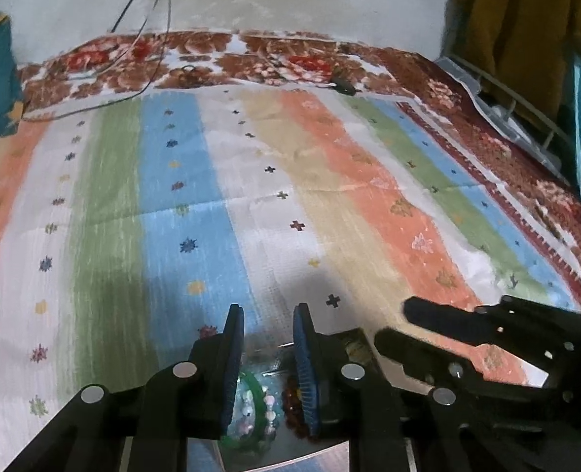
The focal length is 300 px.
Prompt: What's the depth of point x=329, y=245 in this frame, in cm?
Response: 38.7

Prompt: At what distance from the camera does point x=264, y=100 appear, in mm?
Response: 647

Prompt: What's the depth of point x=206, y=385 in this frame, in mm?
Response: 73

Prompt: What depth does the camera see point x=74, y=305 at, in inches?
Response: 10.1

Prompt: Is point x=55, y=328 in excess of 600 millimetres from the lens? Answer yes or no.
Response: No.

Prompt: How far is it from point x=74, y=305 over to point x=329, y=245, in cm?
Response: 31.3

